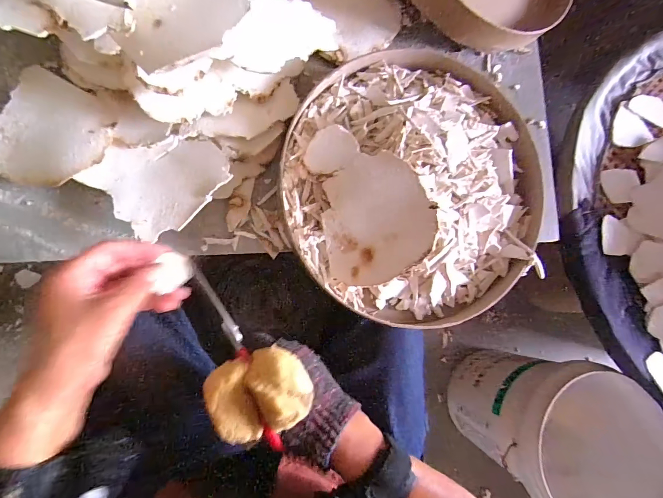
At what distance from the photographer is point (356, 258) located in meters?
0.356

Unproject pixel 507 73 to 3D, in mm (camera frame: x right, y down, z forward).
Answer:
(237, -237, 470)

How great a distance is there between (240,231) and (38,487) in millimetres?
254

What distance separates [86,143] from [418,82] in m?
0.364

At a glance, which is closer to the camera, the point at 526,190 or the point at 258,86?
the point at 258,86

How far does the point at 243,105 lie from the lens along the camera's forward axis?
0.362 m

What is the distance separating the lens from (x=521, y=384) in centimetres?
69.8

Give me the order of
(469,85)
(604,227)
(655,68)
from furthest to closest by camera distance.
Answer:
1. (655,68)
2. (604,227)
3. (469,85)

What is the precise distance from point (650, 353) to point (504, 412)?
28.5 centimetres

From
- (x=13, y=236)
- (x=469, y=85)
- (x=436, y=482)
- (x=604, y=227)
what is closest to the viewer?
(x=436, y=482)

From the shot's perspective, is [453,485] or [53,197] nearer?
[453,485]

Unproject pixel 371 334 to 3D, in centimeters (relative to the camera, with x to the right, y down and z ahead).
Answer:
(5.1, 10.8, 43.4)

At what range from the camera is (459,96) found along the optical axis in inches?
16.04

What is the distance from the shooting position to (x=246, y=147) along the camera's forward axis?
35.2 centimetres

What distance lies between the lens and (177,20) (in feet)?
0.921

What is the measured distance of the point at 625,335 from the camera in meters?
0.633

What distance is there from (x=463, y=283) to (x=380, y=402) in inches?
6.73

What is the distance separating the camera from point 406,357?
0.424 m

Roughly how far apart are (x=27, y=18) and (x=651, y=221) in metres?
0.933

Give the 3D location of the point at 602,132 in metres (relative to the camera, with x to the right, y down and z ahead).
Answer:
(0.549, -0.236, 0.711)

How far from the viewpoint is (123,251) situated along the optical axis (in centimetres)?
28.1

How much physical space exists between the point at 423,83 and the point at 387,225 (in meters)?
0.183
